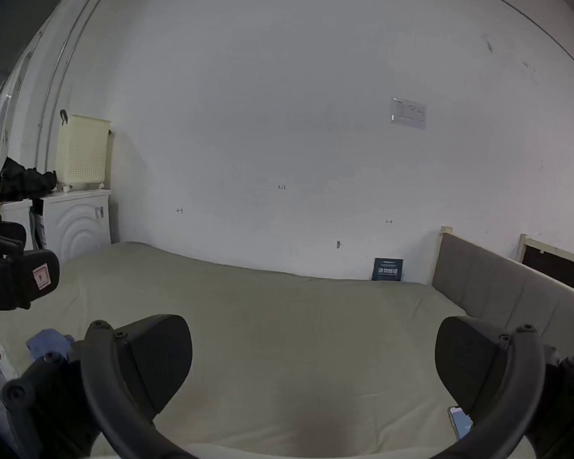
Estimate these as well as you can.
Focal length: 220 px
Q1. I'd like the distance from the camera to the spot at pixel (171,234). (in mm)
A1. about 1335 mm

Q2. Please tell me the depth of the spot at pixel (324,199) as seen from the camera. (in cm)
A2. about 114.3 cm

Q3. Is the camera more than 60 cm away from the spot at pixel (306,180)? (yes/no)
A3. yes

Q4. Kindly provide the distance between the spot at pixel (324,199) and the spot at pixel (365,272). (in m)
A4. about 0.482 m

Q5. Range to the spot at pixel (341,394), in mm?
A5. about 442 mm

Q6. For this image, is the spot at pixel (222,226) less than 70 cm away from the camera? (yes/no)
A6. no

